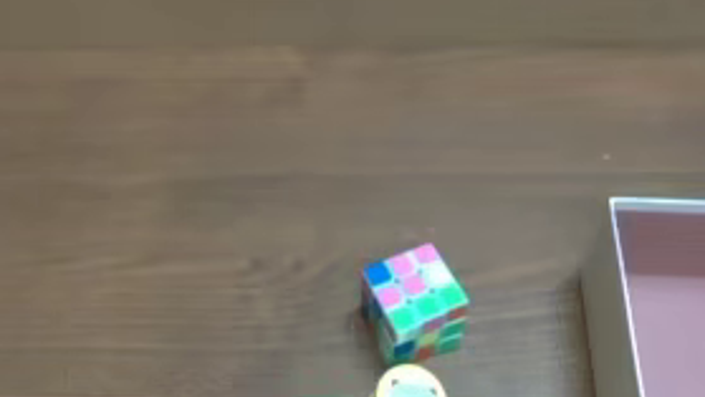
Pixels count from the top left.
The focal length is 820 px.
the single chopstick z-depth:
no single chopstick in view
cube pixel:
[418, 299]
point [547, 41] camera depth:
80 centimetres
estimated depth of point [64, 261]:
64 centimetres
